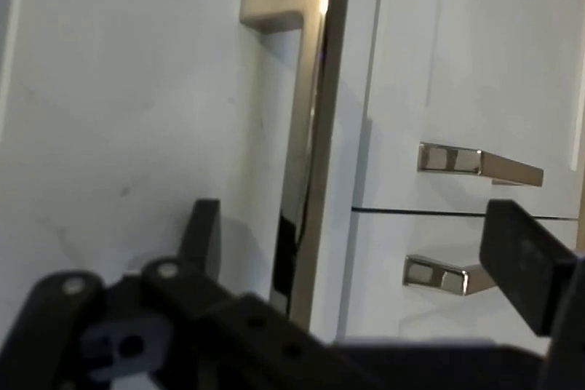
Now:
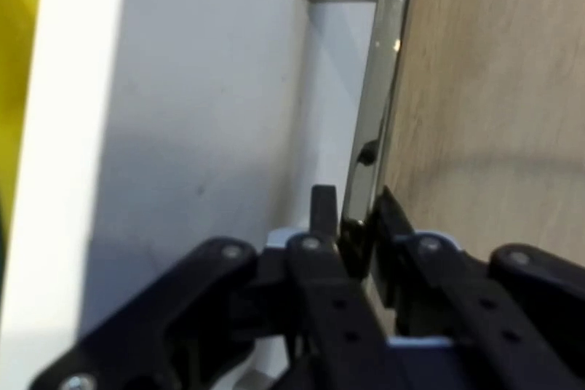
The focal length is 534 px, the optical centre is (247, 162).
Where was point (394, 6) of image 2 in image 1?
moved
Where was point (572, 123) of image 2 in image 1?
out of view
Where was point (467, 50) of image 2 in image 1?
out of view
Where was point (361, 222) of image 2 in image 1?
on the gripper
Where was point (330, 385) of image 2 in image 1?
on the gripper
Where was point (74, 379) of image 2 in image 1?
on the gripper
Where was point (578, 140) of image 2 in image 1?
out of view
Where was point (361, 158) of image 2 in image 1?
moved
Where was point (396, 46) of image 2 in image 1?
moved
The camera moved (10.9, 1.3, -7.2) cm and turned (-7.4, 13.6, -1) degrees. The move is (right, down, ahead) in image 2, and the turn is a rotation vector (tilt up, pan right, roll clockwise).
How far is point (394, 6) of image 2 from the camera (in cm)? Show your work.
In image 1: it moved, so can't triangulate
Depth ≈ 15.1 cm
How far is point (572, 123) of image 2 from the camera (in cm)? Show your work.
In image 1: out of view, so can't triangulate
Depth ≈ 80.9 cm
